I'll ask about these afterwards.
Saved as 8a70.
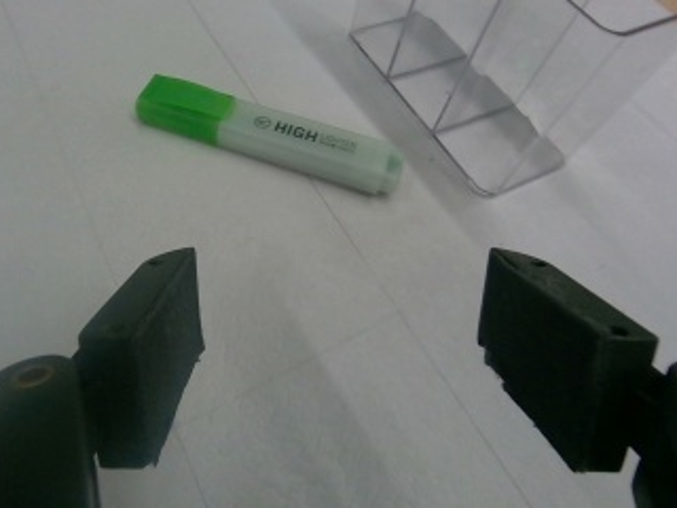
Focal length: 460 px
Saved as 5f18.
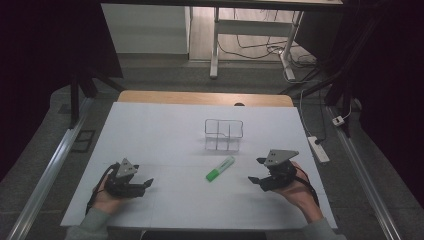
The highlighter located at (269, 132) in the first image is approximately 2.3 centimeters in width.
